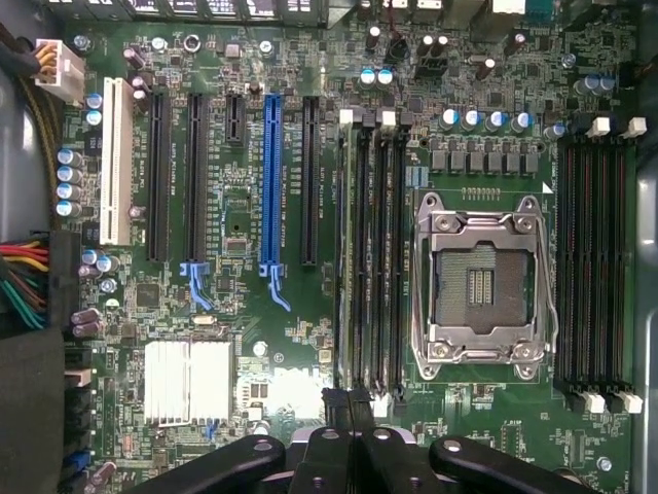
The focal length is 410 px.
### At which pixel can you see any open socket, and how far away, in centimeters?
(478, 279), 22.7 cm

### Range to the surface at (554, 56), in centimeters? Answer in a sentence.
Looking through the camera, the surface at (554, 56) is about 23.3 cm away.

